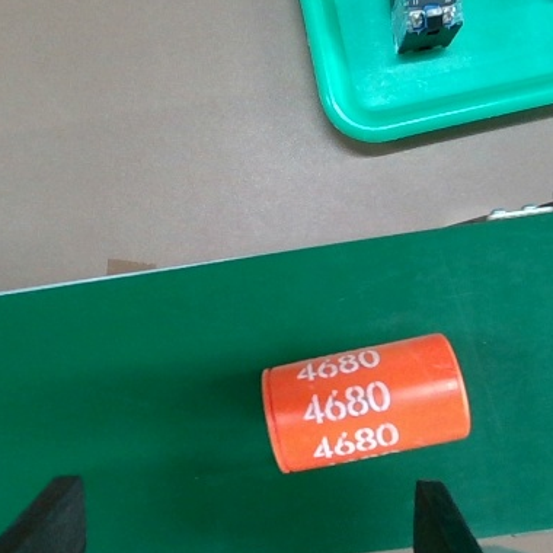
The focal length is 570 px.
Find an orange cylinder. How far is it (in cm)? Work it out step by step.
Position in the image: (390, 398)
Edge pixels: (267, 422), (463, 383)
Size in the image = sqrt((463 - 267)^2 + (422 - 383)^2) = 200 px
Actual size: about 7.1 cm
Distance = focal length * actual size / size in the image = 570 * 7.1 / 200 = 20.2 cm
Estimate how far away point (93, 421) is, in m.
0.27
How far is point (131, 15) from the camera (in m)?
0.33
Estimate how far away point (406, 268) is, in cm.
25.9
